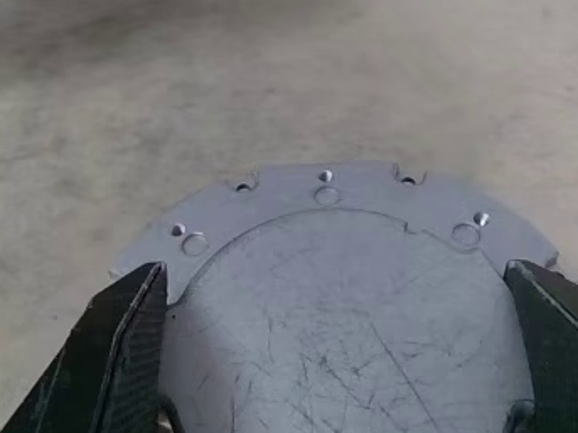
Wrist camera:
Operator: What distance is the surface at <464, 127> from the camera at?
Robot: 18.4 centimetres
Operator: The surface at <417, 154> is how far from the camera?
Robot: 18.0 centimetres
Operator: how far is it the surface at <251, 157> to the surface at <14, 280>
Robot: 7.2 centimetres
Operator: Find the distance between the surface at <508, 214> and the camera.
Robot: 11.8 centimetres
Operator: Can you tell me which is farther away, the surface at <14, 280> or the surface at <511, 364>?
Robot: the surface at <14, 280>
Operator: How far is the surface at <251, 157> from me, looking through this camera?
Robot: 18.9 centimetres
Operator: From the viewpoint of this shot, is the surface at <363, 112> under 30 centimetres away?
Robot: yes
